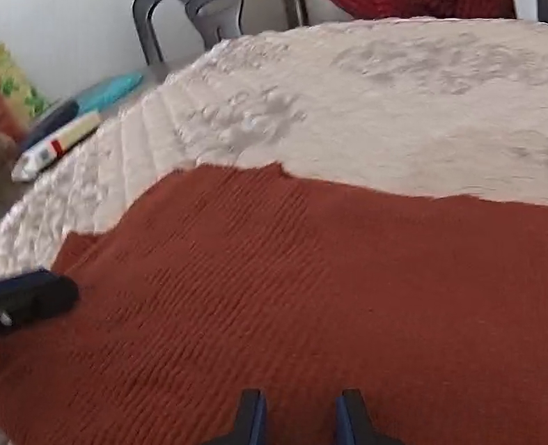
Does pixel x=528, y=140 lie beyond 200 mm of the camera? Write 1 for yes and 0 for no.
1
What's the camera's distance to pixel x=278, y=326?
About 147 mm
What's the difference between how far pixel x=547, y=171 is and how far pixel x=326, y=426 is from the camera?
About 96 mm
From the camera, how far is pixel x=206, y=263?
About 190 mm
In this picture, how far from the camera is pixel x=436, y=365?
About 118 mm
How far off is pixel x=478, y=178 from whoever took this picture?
About 220 mm
